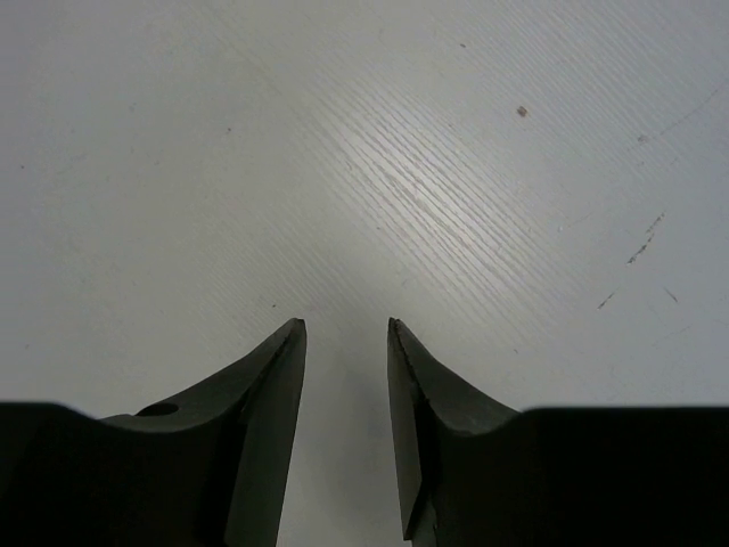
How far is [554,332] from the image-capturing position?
0.902ft

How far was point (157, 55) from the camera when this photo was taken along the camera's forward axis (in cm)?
29.6

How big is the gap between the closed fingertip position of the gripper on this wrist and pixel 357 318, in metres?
0.137

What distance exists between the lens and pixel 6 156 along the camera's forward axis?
308 millimetres

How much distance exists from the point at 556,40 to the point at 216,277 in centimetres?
26.1

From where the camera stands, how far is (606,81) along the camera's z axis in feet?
0.885

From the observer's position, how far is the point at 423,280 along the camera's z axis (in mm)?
282

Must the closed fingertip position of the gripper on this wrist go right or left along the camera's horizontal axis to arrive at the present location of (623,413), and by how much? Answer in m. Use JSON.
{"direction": "right", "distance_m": 0.026}

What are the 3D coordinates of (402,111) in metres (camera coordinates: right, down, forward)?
(0.024, -0.107, 0.281)

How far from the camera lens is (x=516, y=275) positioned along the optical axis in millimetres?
277

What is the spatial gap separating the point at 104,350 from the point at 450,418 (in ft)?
0.992

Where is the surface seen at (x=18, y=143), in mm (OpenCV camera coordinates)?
(-241, -96, 307)

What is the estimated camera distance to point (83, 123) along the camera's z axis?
0.302 metres

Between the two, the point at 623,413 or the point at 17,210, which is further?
the point at 17,210

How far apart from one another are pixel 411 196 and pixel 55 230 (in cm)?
24.6

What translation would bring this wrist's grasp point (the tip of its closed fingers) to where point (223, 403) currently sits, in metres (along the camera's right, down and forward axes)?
(-0.019, 0.006, -0.070)

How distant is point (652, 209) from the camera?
0.881 feet

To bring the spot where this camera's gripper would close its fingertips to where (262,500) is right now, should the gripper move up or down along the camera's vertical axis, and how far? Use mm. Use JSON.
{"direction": "down", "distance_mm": 29}

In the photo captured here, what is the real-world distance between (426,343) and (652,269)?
0.473 feet

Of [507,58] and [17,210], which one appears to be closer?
[507,58]

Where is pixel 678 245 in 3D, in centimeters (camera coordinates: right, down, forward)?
(19.0, -2.1, 26.7)

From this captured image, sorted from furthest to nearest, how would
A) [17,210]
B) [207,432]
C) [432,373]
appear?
[17,210], [432,373], [207,432]

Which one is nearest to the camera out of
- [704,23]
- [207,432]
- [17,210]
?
[207,432]

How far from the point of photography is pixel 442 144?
0.279m

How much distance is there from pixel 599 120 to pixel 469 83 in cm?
8.2

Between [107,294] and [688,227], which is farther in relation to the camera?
[107,294]

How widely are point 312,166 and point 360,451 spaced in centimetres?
18.6
